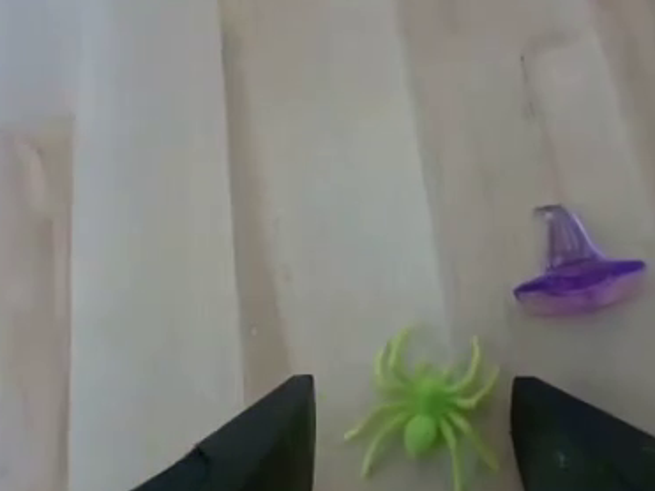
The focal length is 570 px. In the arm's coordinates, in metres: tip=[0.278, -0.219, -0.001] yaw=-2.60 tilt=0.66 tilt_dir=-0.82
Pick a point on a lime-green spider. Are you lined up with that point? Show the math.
Lime-green spider: at (422, 421)
Going straight down, the gripper lands at: (418, 405)
Offset right in the picture ≈ 0.002 m
Offset up in the picture ≈ -0.003 m
Picture right, in the arm's axes = (cos(yaw), sin(yaw)) = (cos(-2.60), sin(-2.60)) = (-0.857, -0.516)
Picture up, in the arm's axes = (-sin(yaw), cos(yaw)) = (0.516, -0.857)
Move = offset right · picture right + offset up · picture up = 0.002 · (-0.857, -0.516) + (-0.003) · (0.516, -0.857) = (-0.003, 0.002) m
New position = tip + move = (0.278, -0.219) + (-0.003, 0.002) = (0.275, -0.217) m
Length of the move = √((-0.003)² + 0.002²) = 0.004 m
Lined up (within 0.02 m)? 0.004 < 0.02, so yes
